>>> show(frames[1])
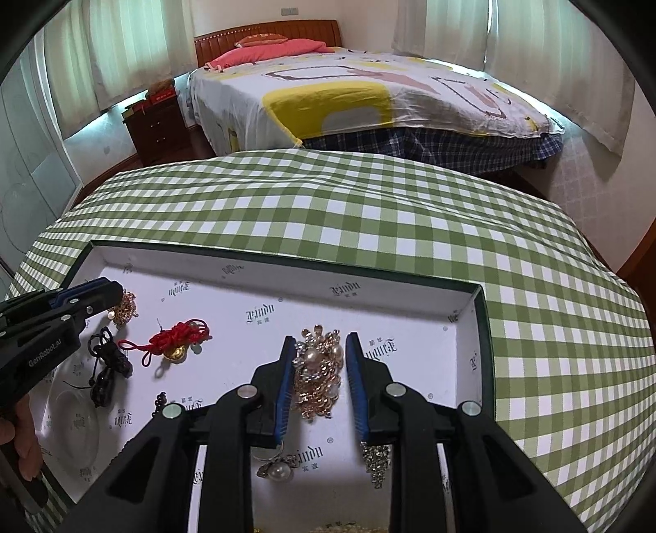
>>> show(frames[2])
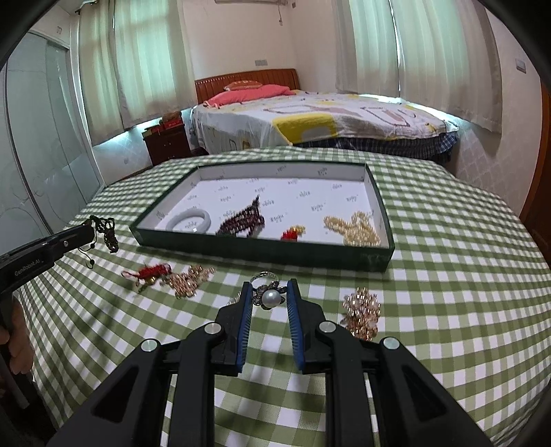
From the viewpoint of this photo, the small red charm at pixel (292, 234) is two hundred forty-two millimetres away.
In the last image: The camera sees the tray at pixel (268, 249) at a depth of two hundred eight millimetres.
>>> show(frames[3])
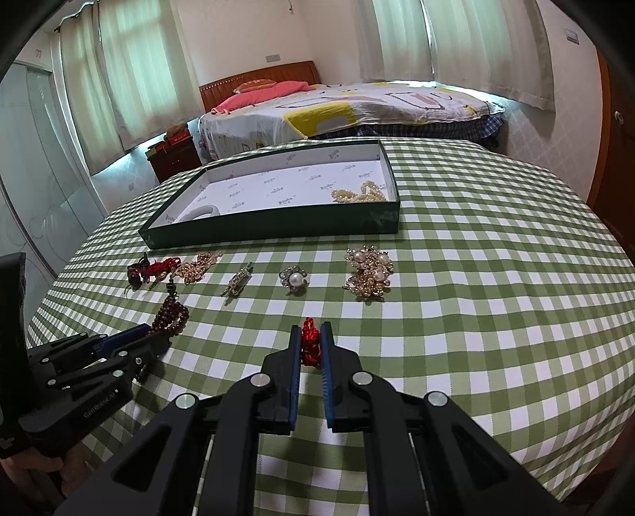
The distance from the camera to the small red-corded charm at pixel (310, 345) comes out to one hundred fourteen millimetres.
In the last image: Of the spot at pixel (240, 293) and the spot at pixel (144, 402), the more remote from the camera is the spot at pixel (240, 293).
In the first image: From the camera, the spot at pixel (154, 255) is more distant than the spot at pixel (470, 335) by forty-four millimetres.
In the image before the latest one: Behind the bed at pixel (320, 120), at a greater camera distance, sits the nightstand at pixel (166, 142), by one thousand two hundred eighty-six millimetres.
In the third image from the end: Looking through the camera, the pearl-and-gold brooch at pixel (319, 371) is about one hundred twenty-eight millimetres away.
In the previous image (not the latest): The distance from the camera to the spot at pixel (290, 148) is five hundred fifty-four millimetres.
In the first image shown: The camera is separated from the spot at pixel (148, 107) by one thousand one hundred eighty-three millimetres.
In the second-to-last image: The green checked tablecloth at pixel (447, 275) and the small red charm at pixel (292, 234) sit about one hundred ninety-three millimetres from each other.
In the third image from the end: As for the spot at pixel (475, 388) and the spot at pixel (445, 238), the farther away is the spot at pixel (445, 238).
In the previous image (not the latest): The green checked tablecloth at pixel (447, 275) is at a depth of one hundred sixty-nine millimetres.
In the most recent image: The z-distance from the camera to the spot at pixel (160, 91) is one thousand five hundred forty-two millimetres.
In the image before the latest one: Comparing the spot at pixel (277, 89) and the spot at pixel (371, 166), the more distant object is the spot at pixel (277, 89).
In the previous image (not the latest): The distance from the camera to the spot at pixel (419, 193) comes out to two hundred ninety-seven millimetres.
